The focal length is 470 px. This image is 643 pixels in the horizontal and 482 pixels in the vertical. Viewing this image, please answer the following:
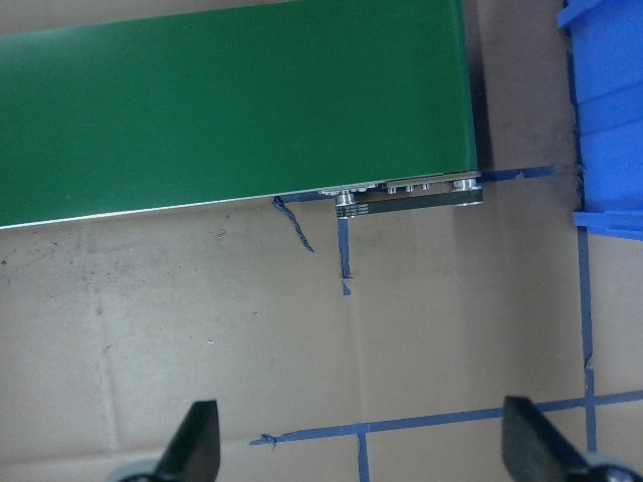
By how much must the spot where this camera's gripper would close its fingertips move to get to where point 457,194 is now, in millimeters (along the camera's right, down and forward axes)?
(98, -96, 224)

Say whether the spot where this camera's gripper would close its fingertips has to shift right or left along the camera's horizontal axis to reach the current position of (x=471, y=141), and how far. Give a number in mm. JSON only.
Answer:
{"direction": "right", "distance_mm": 109}

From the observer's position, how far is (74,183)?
0.375 m

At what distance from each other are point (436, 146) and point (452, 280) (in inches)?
5.81

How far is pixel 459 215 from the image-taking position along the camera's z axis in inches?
18.03

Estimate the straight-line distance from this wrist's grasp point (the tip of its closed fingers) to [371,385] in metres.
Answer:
0.323

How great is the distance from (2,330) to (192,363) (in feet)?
0.611

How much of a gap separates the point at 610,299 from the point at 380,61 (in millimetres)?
331

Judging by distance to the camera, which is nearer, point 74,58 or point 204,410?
point 204,410

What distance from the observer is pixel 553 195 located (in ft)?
1.507

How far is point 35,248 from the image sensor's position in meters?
0.447

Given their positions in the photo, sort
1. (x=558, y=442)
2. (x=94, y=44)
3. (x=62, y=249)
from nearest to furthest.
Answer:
1. (x=558, y=442)
2. (x=94, y=44)
3. (x=62, y=249)

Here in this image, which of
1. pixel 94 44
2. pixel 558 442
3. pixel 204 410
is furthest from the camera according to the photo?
pixel 94 44

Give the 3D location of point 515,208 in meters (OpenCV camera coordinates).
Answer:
(0.189, -0.032, 0.459)

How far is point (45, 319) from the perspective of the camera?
0.453m

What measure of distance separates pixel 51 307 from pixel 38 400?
9.4 cm

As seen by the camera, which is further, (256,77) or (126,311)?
(126,311)

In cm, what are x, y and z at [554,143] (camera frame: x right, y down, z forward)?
(22.5, -9.6, 45.5)

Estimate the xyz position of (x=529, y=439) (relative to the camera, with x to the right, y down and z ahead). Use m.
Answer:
(0.055, 0.053, 0.125)

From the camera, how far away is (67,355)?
0.456 metres

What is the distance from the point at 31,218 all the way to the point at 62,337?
0.459 ft

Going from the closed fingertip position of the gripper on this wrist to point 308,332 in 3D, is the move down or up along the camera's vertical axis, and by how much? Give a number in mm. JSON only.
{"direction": "down", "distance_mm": 33}

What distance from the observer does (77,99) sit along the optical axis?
1.217ft

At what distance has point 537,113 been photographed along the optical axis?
0.452m

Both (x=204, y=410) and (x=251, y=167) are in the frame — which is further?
(x=251, y=167)

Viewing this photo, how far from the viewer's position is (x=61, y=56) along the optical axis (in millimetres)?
368

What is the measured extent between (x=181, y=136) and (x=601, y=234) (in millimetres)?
386
